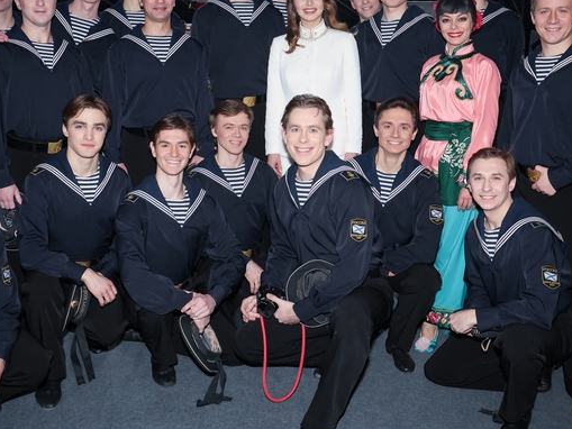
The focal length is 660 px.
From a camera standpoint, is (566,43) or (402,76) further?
(402,76)

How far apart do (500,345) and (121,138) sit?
219 centimetres

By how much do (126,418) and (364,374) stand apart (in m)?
1.11

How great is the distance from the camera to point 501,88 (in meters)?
3.89

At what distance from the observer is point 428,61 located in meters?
3.29

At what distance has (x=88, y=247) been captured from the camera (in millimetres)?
3138

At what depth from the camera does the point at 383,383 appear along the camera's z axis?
306 centimetres

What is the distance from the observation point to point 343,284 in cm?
273

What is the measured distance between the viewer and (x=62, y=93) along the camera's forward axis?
3324 mm

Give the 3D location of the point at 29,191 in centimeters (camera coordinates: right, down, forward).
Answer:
(-117, -11, 299)

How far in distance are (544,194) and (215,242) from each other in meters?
1.49

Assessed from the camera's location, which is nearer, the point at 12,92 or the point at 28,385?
the point at 28,385

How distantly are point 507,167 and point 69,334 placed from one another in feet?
7.79

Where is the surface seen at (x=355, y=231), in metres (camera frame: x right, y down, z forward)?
(0.29, 0.07, 2.77)

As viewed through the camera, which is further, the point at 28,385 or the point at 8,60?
the point at 8,60

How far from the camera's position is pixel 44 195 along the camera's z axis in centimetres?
301

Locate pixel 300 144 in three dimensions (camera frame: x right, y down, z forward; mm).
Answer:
(63, -305, 2873)

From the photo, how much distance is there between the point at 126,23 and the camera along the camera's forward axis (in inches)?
152

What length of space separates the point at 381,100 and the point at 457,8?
27.9 inches

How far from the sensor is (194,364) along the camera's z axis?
3.23 meters

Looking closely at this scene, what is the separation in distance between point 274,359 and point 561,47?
6.09 feet
